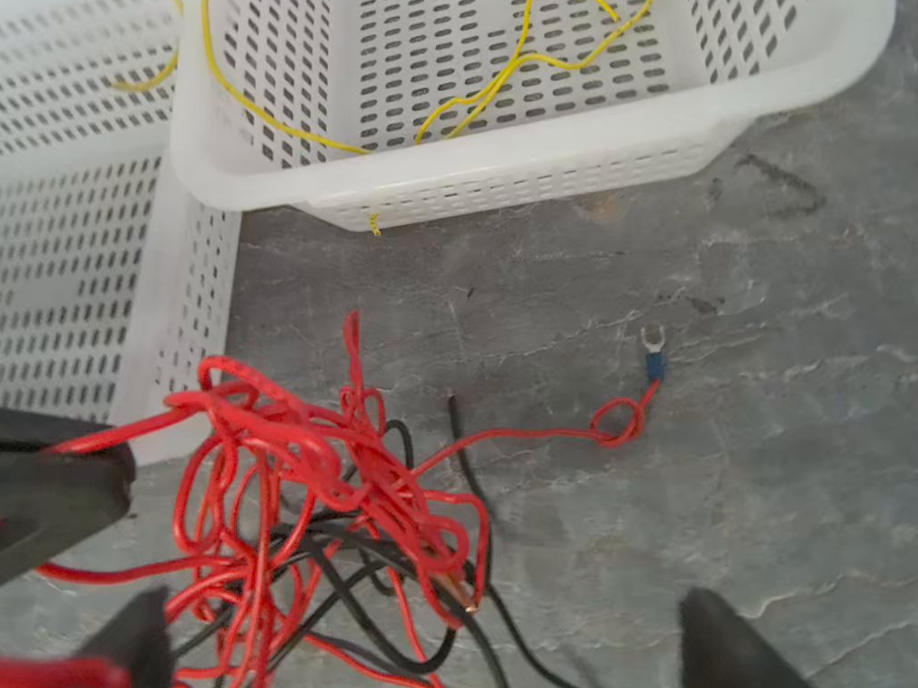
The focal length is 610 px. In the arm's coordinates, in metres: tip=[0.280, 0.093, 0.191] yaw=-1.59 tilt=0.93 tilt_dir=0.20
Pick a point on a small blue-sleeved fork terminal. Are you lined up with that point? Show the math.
Small blue-sleeved fork terminal: pixel (654, 359)
Where the gripper would land if lowered vertically: (543, 592)
Offset right in the picture ≈ 0.057 m
Offset up in the picture ≈ 0.088 m
Picture right, in the arm's axes = (cos(yaw), sin(yaw)) = (cos(-1.59), sin(-1.59)) = (-0.019, -1.000)
Picture up, in the arm's axes = (-sin(yaw), cos(yaw)) = (1.000, -0.019)
Move = offset right * picture right + offset up * picture up = 0.057 * (-0.019, -1.000) + 0.088 * (1.000, -0.019) = (0.087, -0.059) m
Goal = tip + move = (0.280, 0.093) + (0.087, -0.059) = (0.367, 0.034) m
Length of the move = sqrt(0.087^2 + (-0.059)^2) = 0.105 m
Lined up (within 0.02 m)? 0.105 >= 0.02, so no
